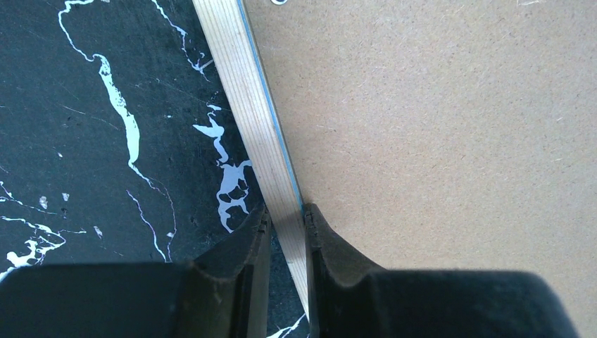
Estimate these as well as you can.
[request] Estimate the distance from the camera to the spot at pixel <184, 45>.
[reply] 4.9 inches
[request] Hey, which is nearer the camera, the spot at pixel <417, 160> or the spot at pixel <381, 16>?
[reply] The spot at pixel <381, 16>
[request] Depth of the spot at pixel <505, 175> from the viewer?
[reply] 5.9 inches
